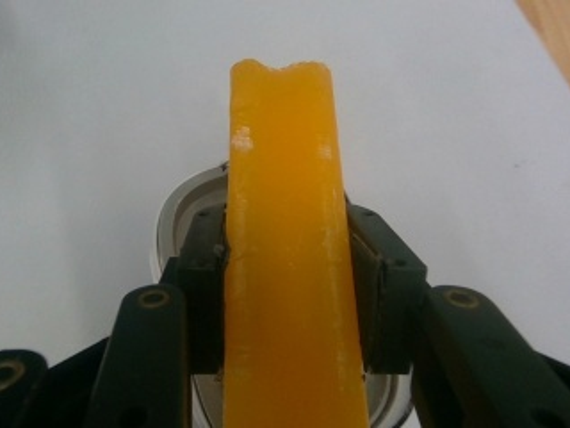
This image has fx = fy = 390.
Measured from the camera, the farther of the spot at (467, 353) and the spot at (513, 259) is the spot at (513, 259).
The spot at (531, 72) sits 25.1 cm from the camera.
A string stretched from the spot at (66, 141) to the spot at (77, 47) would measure 6.9 cm.
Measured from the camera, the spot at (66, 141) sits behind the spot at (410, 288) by 14.6 cm.
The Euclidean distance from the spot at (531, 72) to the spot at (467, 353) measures 25.3 cm.
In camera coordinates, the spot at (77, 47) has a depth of 24.2 cm.
